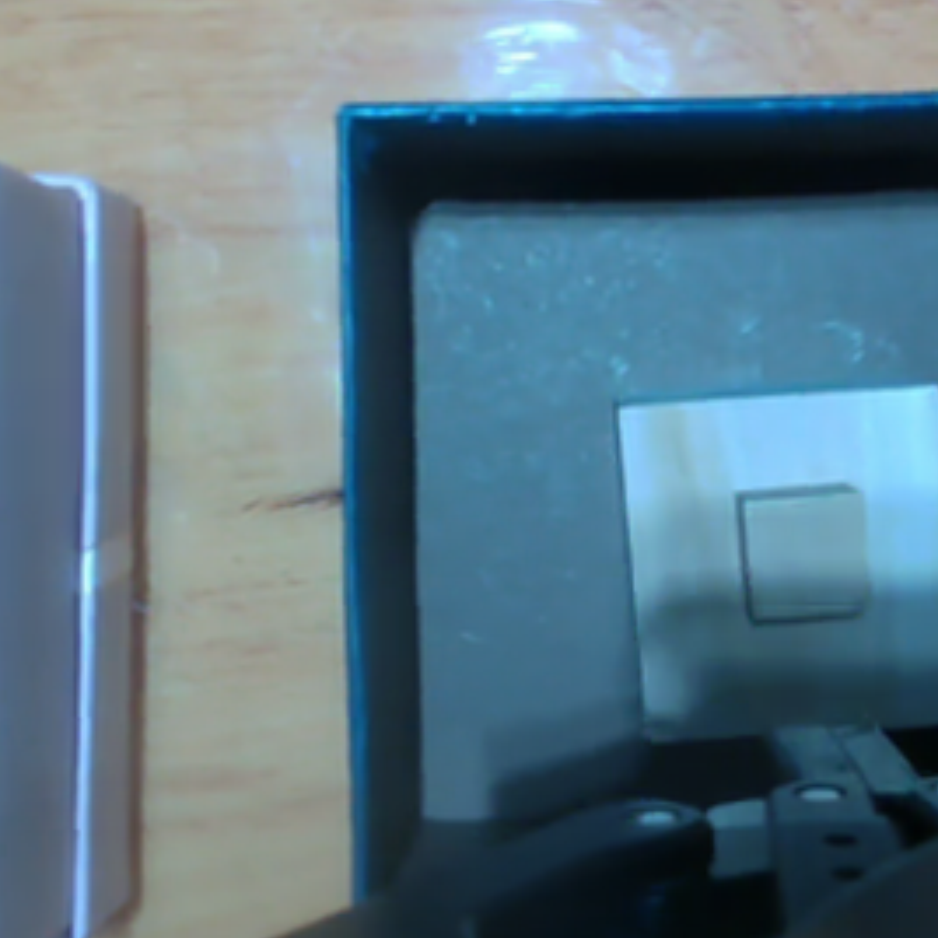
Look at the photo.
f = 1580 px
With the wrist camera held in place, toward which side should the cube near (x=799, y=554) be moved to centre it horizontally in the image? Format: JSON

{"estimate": "left"}

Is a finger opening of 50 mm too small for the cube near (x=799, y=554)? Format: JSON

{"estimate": false}

